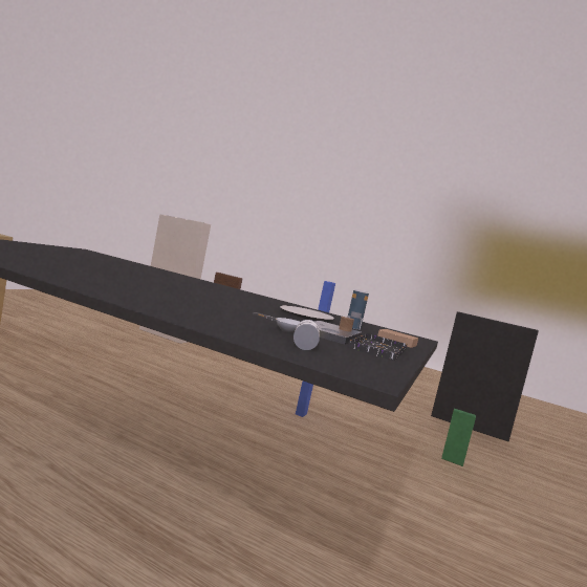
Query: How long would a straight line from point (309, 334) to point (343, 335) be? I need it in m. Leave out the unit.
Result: 0.216
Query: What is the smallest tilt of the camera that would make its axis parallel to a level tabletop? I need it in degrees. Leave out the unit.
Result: 5
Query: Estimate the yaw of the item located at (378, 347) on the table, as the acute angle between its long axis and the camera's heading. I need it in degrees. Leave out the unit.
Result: 22
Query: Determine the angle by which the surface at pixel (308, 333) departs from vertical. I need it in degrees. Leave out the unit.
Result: 0
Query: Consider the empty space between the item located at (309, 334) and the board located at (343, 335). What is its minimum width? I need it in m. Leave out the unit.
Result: 0.082
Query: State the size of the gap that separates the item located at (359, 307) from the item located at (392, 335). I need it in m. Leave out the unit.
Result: 0.076
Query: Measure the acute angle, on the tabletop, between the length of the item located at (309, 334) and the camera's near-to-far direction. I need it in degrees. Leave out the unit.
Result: 3
